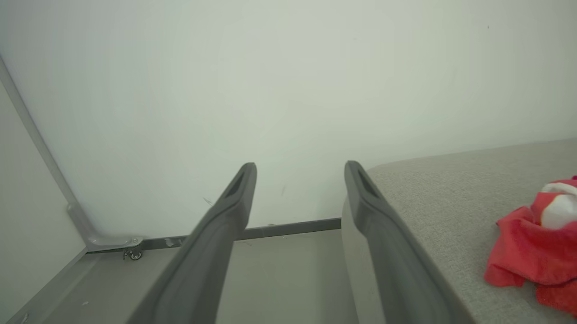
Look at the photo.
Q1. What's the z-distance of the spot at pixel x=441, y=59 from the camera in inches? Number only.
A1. 21.8

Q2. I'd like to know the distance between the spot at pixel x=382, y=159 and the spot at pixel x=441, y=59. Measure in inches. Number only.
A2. 11.6

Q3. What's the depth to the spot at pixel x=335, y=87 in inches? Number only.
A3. 23.6

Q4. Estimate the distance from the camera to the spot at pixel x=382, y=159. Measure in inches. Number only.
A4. 27.0

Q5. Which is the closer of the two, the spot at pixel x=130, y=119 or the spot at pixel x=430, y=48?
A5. spot at pixel x=430, y=48

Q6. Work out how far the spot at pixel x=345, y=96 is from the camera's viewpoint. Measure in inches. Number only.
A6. 24.0

